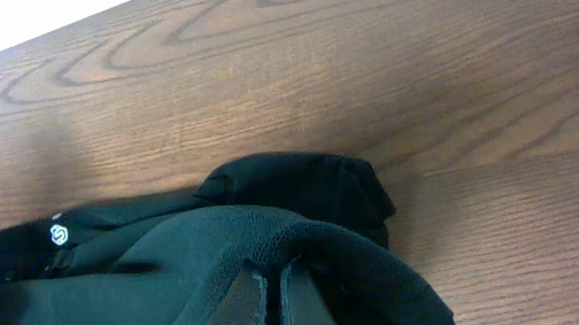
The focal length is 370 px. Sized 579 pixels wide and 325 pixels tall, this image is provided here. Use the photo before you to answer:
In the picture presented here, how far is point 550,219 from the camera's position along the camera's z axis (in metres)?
0.293

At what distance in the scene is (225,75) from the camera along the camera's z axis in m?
0.435

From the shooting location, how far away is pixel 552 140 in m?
0.308

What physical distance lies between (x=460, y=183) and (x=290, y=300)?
0.950 feet

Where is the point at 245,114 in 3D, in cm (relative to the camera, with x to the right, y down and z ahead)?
(-4.9, -5.4, 40.9)

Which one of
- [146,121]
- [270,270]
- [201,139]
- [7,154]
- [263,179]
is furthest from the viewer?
[7,154]

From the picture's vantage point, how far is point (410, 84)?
360 millimetres

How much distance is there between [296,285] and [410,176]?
0.920ft

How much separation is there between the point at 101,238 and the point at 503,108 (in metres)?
0.403

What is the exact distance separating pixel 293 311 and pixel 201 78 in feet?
1.359

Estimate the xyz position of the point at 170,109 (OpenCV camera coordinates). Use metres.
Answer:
(-0.144, -0.064, 0.444)

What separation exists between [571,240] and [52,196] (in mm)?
538

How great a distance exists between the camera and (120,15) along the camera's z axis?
1.746 ft

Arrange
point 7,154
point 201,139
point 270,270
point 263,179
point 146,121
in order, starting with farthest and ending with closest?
point 7,154
point 146,121
point 201,139
point 263,179
point 270,270

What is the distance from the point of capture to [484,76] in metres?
0.341

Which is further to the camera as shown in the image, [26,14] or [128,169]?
[26,14]

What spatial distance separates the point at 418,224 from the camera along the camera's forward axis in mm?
320

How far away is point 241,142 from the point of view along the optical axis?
39.9 cm

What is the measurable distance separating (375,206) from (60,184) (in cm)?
39.0

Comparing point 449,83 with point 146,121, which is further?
point 146,121

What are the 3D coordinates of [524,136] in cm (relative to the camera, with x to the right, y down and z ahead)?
(19.5, -2.2, 31.5)

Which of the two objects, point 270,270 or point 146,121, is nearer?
point 270,270

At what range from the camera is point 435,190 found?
12.78 inches
